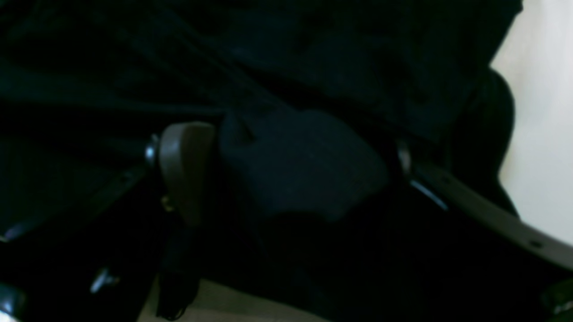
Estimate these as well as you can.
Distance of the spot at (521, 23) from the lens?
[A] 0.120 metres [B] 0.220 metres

[A]

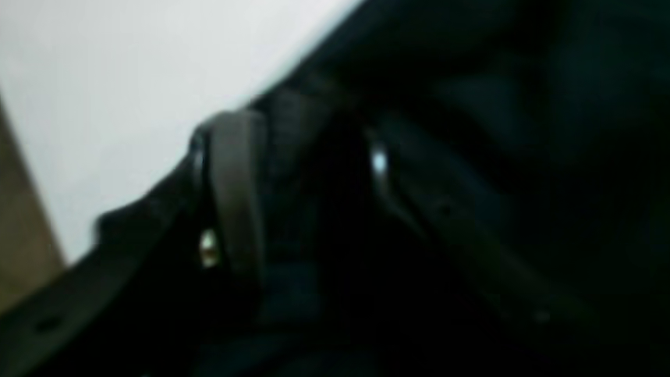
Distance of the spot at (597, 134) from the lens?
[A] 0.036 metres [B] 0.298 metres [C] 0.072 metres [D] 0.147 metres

[D]

